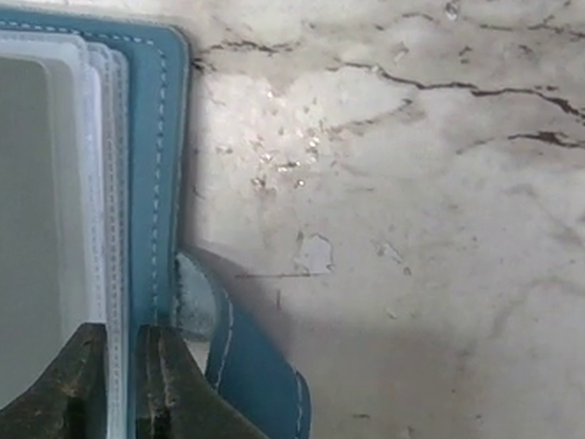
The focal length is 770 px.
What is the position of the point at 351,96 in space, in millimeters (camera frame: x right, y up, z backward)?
(9, 20, -127)

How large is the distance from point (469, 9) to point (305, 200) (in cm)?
4.0

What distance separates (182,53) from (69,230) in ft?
0.14

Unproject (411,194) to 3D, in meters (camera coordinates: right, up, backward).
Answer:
(0.018, 0.004, -0.128)

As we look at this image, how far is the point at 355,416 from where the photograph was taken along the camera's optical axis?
147 millimetres

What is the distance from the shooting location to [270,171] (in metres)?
0.14

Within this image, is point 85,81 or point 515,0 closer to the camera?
point 515,0

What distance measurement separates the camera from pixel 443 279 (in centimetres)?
13.1

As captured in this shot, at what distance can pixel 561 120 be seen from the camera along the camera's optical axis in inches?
4.59

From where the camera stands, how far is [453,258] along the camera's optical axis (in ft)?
0.42

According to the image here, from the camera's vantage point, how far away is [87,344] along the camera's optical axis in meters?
0.12

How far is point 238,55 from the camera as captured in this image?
13.1 centimetres

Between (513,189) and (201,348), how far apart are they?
0.214 feet

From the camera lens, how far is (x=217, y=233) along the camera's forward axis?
14.5cm

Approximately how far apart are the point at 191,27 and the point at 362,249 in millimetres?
48

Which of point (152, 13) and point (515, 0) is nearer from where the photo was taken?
point (515, 0)

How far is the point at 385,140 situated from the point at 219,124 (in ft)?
0.10

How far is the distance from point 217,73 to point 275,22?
14mm

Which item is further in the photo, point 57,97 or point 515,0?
point 57,97

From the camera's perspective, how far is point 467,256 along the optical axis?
5.05 inches

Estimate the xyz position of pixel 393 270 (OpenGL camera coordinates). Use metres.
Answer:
(0.016, -0.009, -0.134)
